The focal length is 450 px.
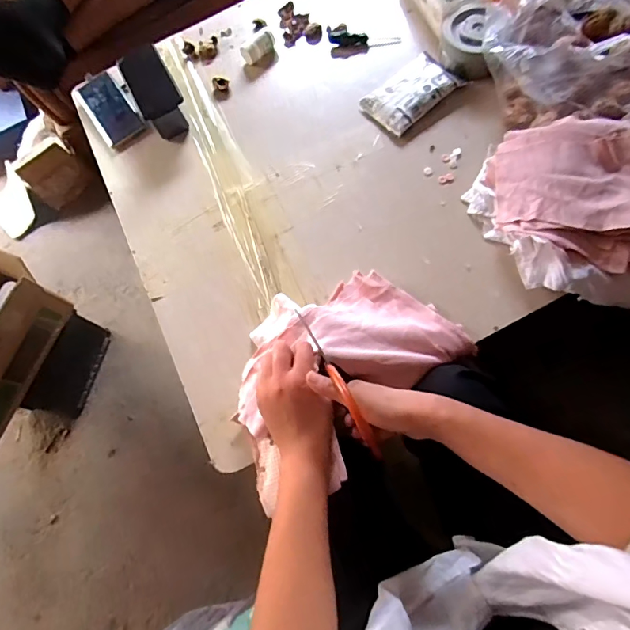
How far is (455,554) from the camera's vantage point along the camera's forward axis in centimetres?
51.4

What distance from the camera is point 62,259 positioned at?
121.7cm

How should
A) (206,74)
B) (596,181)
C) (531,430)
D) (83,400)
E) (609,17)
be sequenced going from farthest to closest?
(83,400)
(206,74)
(609,17)
(596,181)
(531,430)

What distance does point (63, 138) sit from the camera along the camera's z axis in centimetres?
120.2

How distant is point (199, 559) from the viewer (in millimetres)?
1016

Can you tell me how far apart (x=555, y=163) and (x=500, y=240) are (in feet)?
0.38

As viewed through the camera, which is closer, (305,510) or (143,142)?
(305,510)

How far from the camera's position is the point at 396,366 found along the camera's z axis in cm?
54.3

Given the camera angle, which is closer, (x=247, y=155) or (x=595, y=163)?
(x=595, y=163)

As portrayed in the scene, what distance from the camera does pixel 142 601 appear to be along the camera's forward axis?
0.96 metres

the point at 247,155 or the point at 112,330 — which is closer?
the point at 247,155

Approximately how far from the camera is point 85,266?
1.22 meters

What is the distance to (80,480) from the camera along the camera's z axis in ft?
3.50

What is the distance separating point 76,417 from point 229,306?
2.311ft

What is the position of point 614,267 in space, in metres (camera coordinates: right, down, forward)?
(0.369, -0.059, 0.549)

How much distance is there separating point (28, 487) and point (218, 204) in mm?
871

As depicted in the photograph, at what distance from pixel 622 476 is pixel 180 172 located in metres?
0.70

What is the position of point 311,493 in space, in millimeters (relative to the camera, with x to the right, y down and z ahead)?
(-4, 179, 447)

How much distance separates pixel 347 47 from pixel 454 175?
0.32m

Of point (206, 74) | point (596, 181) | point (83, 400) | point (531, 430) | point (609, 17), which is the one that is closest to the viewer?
point (531, 430)

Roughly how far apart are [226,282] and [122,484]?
0.66 metres

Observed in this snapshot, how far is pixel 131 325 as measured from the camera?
1158 millimetres

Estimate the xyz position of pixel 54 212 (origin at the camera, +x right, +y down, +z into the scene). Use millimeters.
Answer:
(-759, -298, 1296)
